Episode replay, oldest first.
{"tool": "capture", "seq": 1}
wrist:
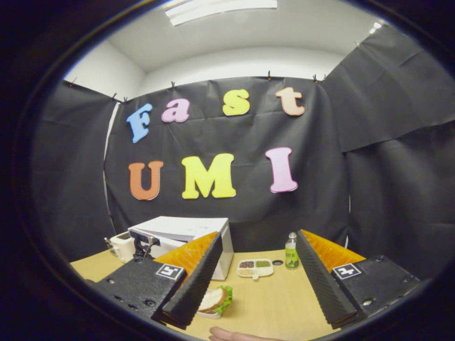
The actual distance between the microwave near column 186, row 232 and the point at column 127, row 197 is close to 28.1 inches.
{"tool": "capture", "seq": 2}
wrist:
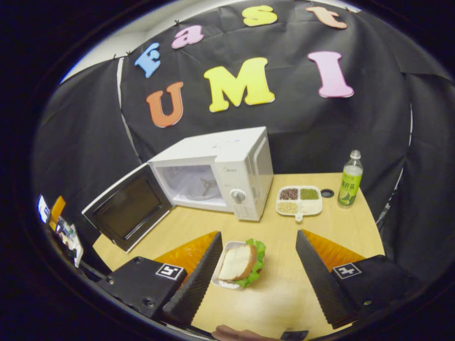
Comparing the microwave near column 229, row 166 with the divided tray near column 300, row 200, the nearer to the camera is the microwave.
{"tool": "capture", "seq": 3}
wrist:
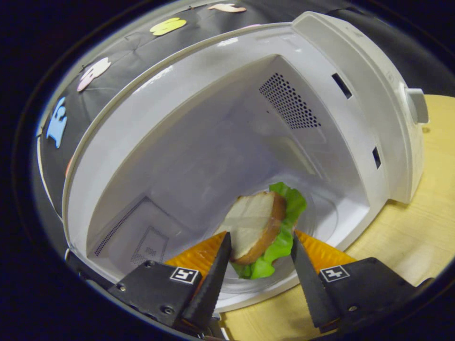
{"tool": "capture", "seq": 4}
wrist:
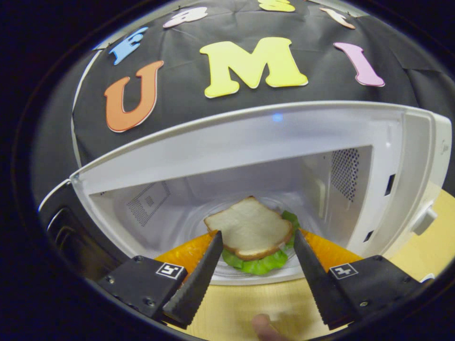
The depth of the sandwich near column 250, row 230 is 8.0 inches.
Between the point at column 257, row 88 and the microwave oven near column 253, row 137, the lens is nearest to the microwave oven near column 253, row 137.
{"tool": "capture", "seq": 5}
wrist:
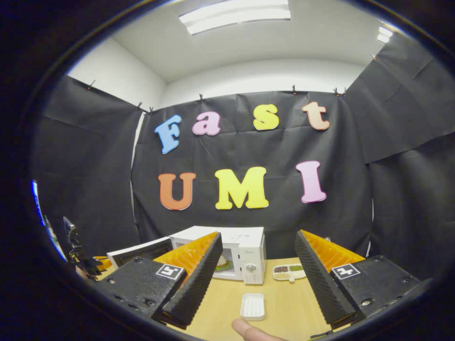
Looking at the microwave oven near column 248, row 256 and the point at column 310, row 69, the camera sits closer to the microwave oven near column 248, row 256.
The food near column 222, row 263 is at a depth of 23.0 inches.
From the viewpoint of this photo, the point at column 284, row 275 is 19.5 inches away.
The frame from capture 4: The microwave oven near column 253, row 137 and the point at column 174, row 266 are 3.9 inches apart.
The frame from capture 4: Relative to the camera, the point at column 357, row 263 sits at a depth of 1.9 inches.
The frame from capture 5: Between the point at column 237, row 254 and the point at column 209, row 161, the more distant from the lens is the point at column 209, row 161.
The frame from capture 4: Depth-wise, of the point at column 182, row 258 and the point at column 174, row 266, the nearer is the point at column 174, row 266.
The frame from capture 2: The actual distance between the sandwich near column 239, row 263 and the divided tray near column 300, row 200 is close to 14.1 inches.
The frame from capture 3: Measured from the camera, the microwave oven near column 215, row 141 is 12.2 inches away.
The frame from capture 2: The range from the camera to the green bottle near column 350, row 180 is 12.6 inches.
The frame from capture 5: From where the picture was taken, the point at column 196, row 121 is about 45.6 inches away.
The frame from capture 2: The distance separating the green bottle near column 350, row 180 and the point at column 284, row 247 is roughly 11.2 inches.
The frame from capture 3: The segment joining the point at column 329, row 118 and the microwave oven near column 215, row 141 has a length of 9.9 inches.
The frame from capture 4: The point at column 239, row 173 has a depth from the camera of 14.6 inches.
